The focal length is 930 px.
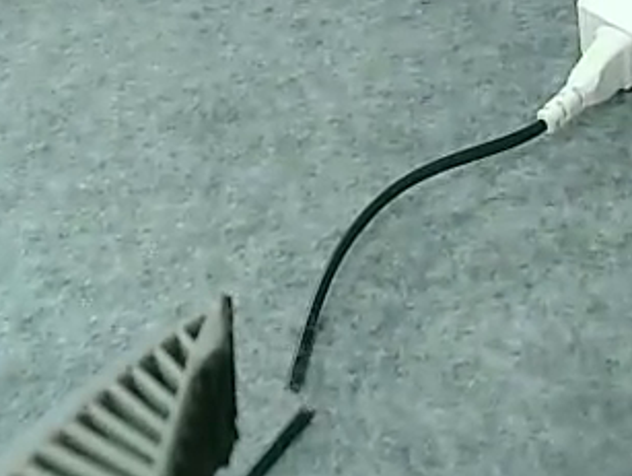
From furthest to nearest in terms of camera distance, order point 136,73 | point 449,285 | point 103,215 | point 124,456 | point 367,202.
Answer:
point 136,73, point 103,215, point 367,202, point 449,285, point 124,456

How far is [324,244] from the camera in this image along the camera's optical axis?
12.31 inches

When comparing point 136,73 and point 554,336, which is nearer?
point 554,336

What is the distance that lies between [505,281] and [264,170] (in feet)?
0.342

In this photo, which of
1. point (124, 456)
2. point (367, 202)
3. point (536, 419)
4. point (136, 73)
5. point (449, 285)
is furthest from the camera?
point (136, 73)

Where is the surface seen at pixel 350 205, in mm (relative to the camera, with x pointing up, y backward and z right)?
(11, -320, 12)

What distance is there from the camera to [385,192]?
313mm

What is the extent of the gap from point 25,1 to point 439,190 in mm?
265

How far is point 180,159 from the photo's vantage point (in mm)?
359

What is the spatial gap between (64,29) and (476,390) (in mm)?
278

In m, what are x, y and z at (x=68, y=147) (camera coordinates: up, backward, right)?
(0.037, -0.382, -0.102)

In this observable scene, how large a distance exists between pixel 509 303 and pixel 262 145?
4.71 inches

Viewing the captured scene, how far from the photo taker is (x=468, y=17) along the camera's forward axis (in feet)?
1.187

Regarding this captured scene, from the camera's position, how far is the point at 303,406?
278 mm

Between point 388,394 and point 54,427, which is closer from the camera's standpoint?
point 54,427

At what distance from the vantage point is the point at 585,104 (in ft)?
0.984

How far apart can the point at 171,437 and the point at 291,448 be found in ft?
0.581

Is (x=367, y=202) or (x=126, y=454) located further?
(x=367, y=202)

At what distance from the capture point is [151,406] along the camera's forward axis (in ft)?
0.337

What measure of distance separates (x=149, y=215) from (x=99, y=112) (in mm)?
71

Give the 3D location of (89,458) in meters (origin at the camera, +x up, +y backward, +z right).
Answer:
(-0.022, -0.095, -0.022)

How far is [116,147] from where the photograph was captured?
0.374 metres

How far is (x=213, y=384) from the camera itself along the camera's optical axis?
0.111 m
